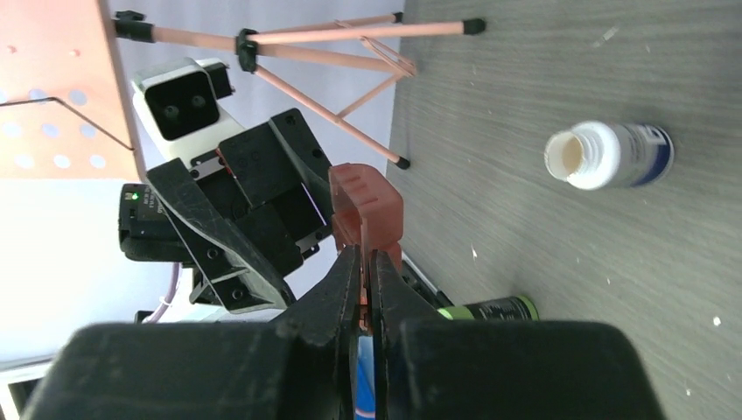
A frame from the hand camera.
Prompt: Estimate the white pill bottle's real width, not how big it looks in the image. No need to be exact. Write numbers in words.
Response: forty-five millimetres

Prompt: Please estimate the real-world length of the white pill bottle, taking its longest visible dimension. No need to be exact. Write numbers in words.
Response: ninety-four millimetres

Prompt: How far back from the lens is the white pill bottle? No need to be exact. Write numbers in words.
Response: two hundred sixty-one millimetres

